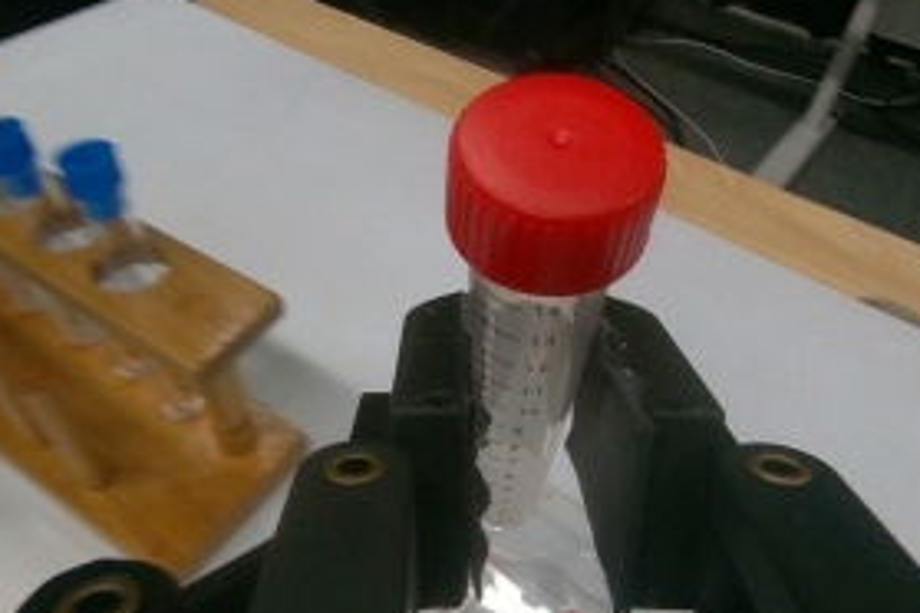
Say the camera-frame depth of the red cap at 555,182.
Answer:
0.054 metres
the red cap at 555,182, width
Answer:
0.016 metres
